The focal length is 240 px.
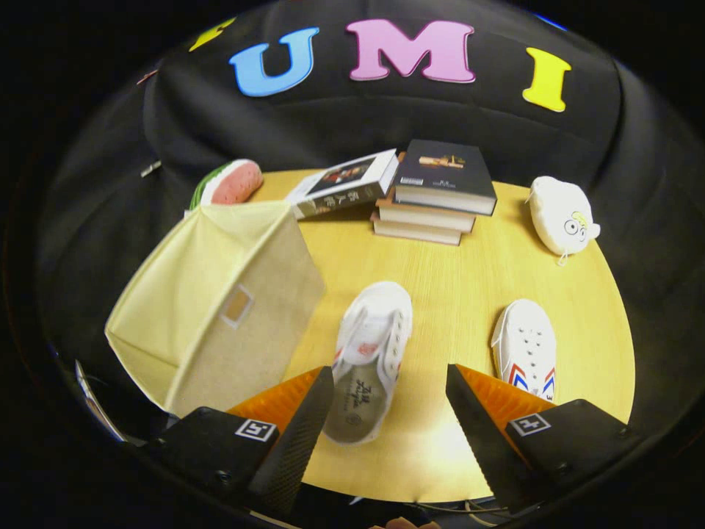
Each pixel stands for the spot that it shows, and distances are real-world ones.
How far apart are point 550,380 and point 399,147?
0.768 metres

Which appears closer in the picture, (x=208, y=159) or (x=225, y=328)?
(x=225, y=328)

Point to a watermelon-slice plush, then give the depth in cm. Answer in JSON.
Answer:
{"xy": [230, 182], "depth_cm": 55.1}

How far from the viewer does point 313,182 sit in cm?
54.0

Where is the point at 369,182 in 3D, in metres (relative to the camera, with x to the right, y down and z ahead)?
(0.025, -0.158, 0.383)

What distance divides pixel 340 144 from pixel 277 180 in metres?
0.245

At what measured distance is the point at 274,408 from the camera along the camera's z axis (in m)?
0.089

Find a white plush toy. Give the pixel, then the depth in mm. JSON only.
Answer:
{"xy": [562, 214], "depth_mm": 313}

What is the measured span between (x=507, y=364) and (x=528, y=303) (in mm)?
104

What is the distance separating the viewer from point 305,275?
31.5cm

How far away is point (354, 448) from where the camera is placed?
21.6 cm

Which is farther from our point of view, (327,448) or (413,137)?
(413,137)

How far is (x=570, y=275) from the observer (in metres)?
0.313

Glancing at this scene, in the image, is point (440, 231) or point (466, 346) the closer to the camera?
point (466, 346)

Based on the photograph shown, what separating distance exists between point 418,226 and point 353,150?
47.3cm

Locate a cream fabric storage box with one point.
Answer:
(216, 300)

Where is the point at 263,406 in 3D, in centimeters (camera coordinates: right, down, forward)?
(-4.6, 7.6, 9.1)

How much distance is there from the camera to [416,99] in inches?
20.60

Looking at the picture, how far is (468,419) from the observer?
0.084 m

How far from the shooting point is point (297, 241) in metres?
0.280

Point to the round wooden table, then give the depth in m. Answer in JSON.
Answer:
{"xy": [473, 264], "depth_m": 0.378}
